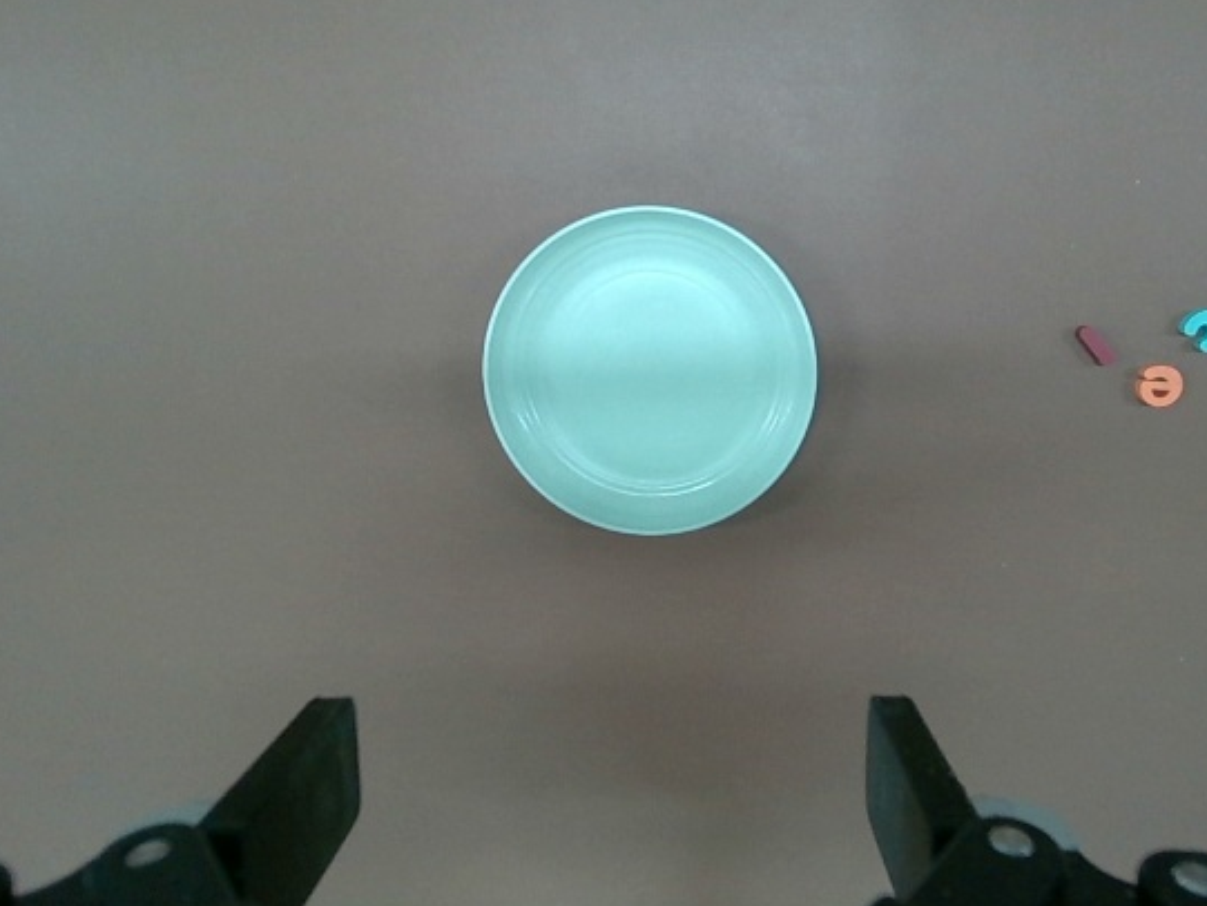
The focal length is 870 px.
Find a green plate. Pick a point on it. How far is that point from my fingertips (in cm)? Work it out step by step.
Where the fingertips would meet: pixel (615, 715), depth ≈ 16.4 cm
Green plate: pixel (650, 347), depth ≈ 52.6 cm
Forward = object depth − fingertip depth = 52.6 − 16.4 = 36.2 cm
Right of the fingertips ≈ -0.1 cm
Down from the fingertips ≈ -8.8 cm
Straight-line distance = √(forward² + right² + down²) = √(36.2² + (-0.1)² + (-8.8)²) = 37.3 cm
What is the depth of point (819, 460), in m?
0.539
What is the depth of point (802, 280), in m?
0.520
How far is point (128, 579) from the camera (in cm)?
57.7
